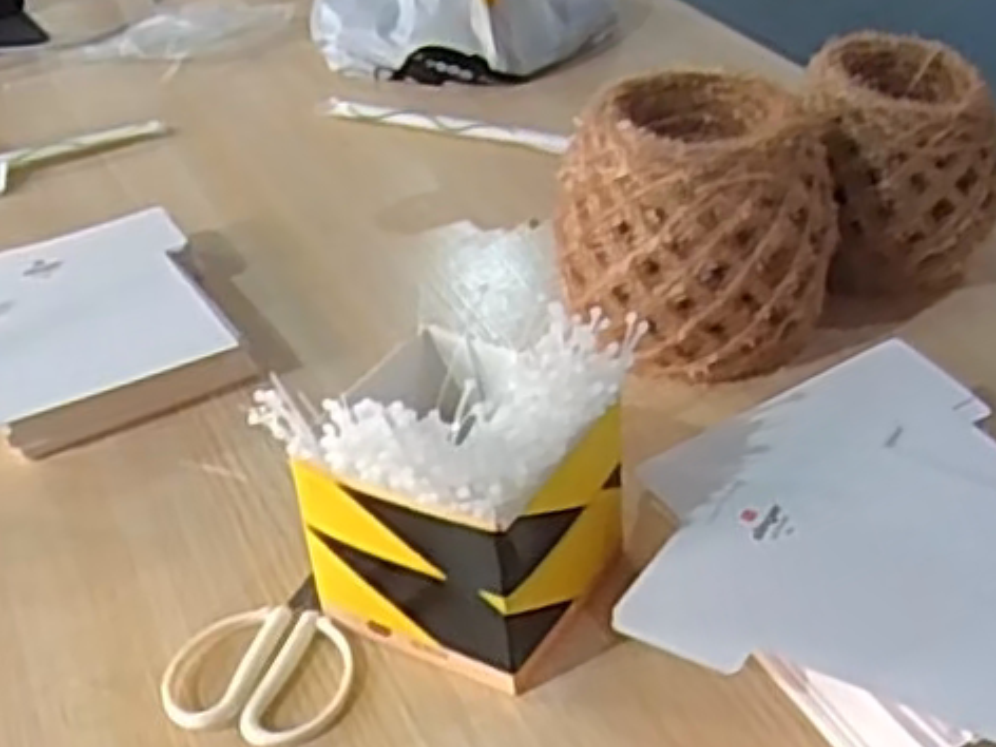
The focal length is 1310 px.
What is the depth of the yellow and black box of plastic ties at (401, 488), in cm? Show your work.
Edges: (248, 419), (621, 419)
Real size ≈ 15.9 cm
Size in pixels = 621 - 248 = 373 px
Distance from the camera = focal length · real size / size in pixels = 1310 · 15.9 / 373 = 55.8 cm
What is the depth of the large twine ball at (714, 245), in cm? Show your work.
Edges: (700, 69), (702, 384)
Real size ≈ 17.6 cm
Size in pixels = √((702 - 700)² + (384 - 69)²) = 315 px
Distance from the camera = focal length · real size / size in pixels = 1310 · 17.6 / 315 = 73.2 cm
